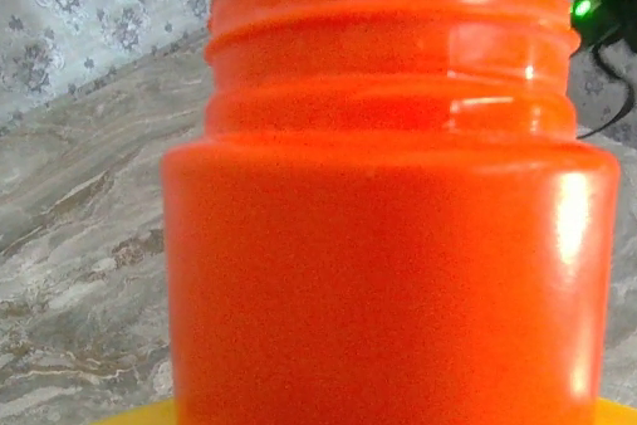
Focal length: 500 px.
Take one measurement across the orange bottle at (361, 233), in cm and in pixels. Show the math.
Actual size ≈ 4.9 cm
Endpoints: (166, 233), (611, 233)
Size in pixels = 611 - 166 = 445 px
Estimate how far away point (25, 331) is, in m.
0.343
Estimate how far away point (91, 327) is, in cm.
35.2
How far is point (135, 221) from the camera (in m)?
0.422
